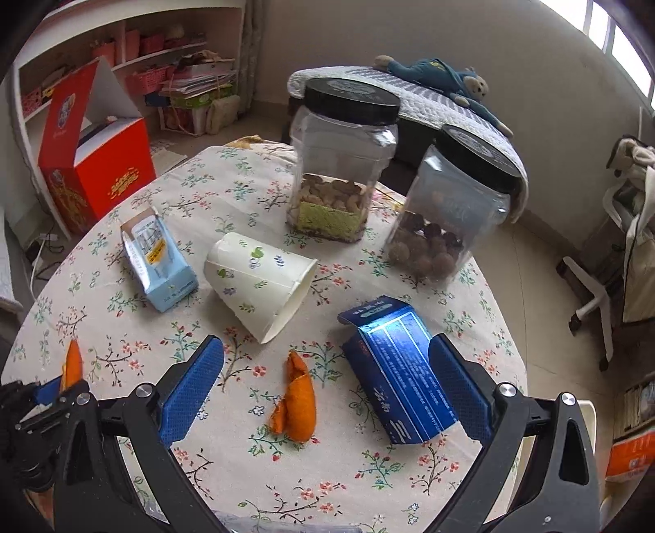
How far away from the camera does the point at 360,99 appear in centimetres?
16.9

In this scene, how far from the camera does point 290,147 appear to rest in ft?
1.250

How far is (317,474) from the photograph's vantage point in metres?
0.146

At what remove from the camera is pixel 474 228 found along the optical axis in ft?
0.684

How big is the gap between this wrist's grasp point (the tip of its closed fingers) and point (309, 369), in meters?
0.086

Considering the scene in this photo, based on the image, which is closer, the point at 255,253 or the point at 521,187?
the point at 255,253

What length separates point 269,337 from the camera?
0.667ft

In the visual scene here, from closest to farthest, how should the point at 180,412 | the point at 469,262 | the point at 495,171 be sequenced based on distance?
the point at 180,412 < the point at 495,171 < the point at 469,262

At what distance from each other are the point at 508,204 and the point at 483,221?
0.033 meters

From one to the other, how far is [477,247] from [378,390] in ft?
0.569

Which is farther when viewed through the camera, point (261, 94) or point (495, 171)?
point (261, 94)

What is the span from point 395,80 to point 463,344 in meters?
0.619

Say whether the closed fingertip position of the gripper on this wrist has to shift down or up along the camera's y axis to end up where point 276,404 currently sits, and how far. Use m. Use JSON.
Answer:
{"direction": "down", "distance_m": 0.071}

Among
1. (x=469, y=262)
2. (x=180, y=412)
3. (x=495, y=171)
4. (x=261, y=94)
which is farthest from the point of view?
(x=261, y=94)

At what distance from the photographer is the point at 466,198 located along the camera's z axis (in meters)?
0.190

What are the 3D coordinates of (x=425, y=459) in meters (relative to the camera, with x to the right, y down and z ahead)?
(0.084, 0.165, 0.159)

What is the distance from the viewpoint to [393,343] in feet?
0.601

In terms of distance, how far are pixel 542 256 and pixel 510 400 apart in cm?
121.1

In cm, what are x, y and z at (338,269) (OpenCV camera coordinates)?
(1.1, 0.2, 26.4)

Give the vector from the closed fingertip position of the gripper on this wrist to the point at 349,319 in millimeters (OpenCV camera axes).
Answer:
(17, 5, 75)

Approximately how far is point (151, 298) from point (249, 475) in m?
0.166

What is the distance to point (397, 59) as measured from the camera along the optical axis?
72.1cm

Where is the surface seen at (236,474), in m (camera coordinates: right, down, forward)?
(-0.069, 0.156, 0.134)

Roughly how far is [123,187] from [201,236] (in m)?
0.485

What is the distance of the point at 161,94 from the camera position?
0.725 m

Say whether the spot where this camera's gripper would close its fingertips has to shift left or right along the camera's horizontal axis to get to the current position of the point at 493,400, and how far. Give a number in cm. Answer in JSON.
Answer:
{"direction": "right", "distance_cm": 5.3}

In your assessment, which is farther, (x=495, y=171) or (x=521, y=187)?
(x=521, y=187)
